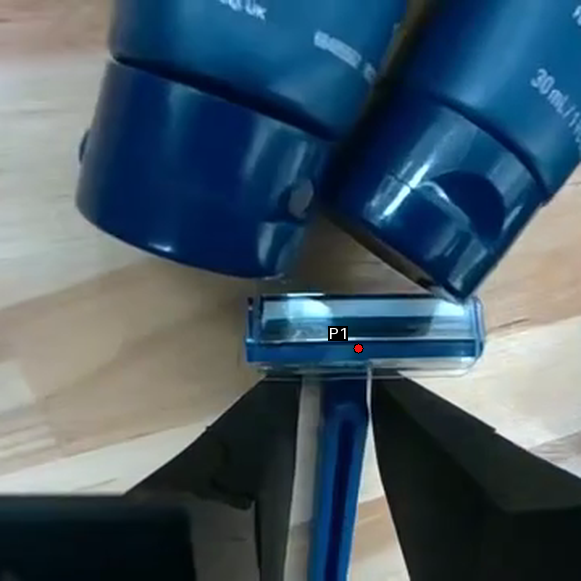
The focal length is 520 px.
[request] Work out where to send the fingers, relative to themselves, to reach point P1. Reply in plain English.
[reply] Should be 0.002 metres to the right, 0.019 metres up and 0.021 metres back.
